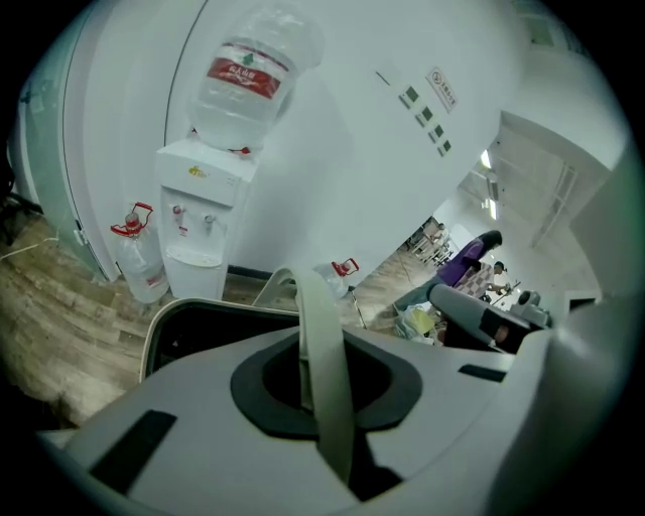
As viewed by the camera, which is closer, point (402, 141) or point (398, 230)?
point (402, 141)

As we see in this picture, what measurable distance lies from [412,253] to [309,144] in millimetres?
4467

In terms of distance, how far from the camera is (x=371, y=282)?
74.67 inches

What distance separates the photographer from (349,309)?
4.471 ft

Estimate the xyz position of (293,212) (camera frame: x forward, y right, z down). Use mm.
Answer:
(762, -149, -226)

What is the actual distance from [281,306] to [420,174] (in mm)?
1240

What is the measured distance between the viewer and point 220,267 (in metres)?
0.554

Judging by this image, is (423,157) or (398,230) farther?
(398,230)

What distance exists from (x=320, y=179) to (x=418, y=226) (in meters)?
0.830

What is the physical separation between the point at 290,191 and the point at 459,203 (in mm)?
4821

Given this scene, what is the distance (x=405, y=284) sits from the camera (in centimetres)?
243.8

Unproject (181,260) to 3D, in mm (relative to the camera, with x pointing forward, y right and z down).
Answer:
(459, -538, 18)

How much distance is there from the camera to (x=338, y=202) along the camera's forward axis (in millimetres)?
768

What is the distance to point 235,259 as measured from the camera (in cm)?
91.4

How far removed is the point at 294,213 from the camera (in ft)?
2.509

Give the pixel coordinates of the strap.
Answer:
(325, 383)

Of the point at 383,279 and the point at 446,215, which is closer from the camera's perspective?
the point at 383,279

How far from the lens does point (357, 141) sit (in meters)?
0.557
